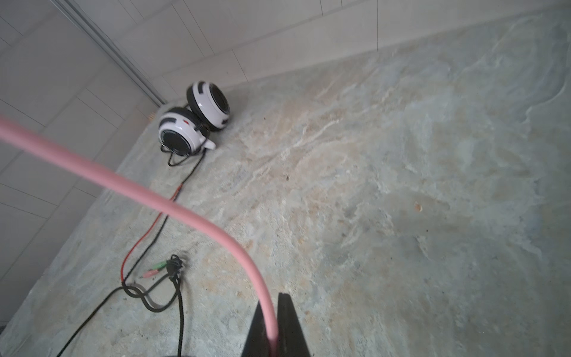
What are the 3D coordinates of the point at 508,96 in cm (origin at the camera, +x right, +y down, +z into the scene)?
(28.6, -11.0, 24.7)

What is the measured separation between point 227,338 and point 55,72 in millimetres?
771

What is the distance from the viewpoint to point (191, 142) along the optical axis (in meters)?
0.414

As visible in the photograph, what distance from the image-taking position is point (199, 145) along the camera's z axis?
1.406 feet

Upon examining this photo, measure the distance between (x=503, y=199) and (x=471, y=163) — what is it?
0.151 ft

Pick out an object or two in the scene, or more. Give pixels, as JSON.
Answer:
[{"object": "pink cable", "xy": [185, 213]}]

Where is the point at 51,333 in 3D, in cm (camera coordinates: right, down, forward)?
(-43.2, 25.4, 38.3)

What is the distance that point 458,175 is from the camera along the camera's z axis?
0.745 ft

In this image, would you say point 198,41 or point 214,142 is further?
point 198,41

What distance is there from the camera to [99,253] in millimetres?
443

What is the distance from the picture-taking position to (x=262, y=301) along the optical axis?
78mm

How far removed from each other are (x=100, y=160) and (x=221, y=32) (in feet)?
1.708

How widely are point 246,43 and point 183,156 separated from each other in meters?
0.302

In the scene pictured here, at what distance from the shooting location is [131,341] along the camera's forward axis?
30.0 cm

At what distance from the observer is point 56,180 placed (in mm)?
554

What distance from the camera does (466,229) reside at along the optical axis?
0.201 m

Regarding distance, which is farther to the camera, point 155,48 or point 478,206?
point 155,48

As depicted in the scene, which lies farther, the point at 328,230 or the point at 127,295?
the point at 127,295
